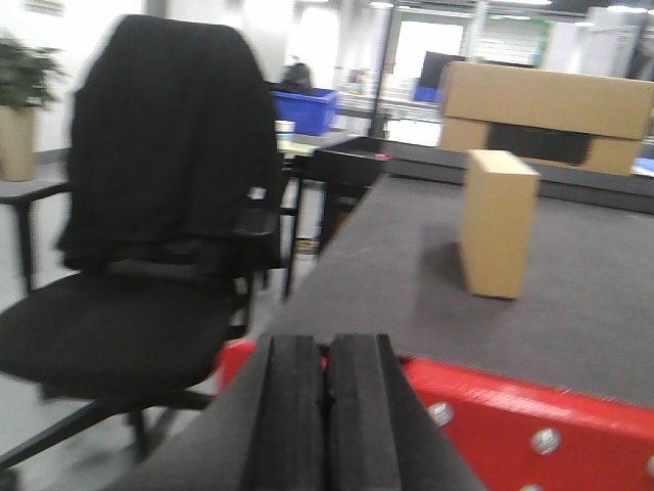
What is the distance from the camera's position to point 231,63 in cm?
120.3

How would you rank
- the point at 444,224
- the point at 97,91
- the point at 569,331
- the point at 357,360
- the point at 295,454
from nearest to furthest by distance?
the point at 295,454 → the point at 357,360 → the point at 569,331 → the point at 444,224 → the point at 97,91

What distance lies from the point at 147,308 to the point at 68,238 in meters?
0.302

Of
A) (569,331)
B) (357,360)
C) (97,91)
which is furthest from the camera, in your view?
(97,91)

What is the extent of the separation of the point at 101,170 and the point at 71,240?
19.8 centimetres

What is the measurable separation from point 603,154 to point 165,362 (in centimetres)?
109.5

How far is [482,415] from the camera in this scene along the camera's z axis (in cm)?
39.5

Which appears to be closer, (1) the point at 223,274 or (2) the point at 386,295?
(2) the point at 386,295

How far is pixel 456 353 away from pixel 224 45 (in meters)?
0.979

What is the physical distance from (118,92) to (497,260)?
39.06 inches

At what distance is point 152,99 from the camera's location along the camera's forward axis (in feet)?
3.989

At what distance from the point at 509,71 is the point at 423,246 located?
0.635m

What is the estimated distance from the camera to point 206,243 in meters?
1.281

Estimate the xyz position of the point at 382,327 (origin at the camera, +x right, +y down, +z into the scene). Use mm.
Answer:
(65, 104, 510)

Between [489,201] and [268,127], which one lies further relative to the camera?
[268,127]

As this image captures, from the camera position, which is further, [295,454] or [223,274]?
[223,274]

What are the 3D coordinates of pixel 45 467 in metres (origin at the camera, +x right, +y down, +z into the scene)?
(-0.653, 0.578, 1.196)

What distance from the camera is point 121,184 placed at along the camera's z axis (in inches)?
49.18

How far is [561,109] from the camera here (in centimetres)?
118.7

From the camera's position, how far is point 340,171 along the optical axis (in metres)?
1.798

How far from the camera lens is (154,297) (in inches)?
47.72

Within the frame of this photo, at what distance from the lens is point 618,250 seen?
0.856 metres

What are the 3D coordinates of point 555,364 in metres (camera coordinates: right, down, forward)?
(0.219, 0.129, 0.469)
